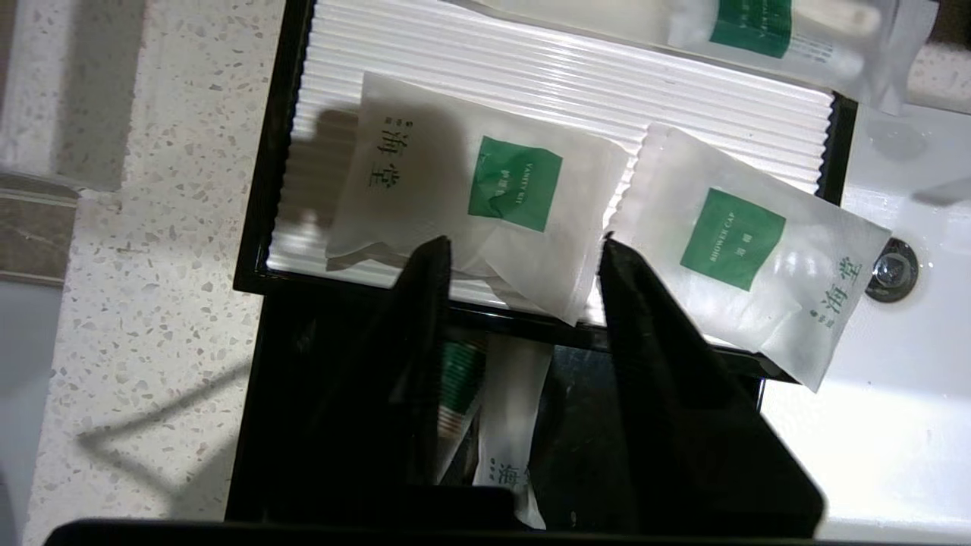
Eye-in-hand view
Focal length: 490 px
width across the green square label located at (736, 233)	29mm
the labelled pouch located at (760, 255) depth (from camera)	181mm
